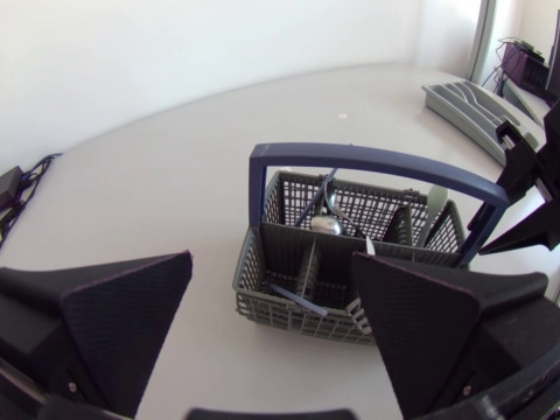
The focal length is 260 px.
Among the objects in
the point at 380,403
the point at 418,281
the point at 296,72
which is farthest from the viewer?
the point at 296,72

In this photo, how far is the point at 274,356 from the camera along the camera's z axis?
0.281 meters

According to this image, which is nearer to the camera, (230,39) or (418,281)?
(418,281)

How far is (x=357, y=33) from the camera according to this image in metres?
0.726

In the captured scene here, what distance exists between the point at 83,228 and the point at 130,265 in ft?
1.513

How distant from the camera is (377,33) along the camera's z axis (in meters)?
0.750

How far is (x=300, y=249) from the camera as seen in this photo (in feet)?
0.905

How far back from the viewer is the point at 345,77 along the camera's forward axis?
2.443 ft

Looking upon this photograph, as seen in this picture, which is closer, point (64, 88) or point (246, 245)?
point (246, 245)

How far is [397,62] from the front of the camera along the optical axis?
887mm

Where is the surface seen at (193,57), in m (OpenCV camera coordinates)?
(-0.228, -0.398, 0.586)

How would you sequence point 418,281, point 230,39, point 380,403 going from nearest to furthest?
point 418,281, point 380,403, point 230,39

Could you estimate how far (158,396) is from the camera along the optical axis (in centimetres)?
24.0

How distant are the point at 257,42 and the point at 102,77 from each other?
43.6 centimetres

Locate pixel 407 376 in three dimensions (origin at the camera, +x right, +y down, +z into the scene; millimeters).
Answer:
(42, 56, 68)

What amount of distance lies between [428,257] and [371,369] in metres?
0.150

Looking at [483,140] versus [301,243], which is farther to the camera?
[483,140]

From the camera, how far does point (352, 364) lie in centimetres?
26.9

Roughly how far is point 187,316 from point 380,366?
0.824 ft

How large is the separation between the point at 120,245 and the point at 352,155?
388mm

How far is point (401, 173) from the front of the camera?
0.166 m

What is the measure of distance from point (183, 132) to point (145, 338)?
22.78 inches

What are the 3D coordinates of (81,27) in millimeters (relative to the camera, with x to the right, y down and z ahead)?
(-469, -421, 375)
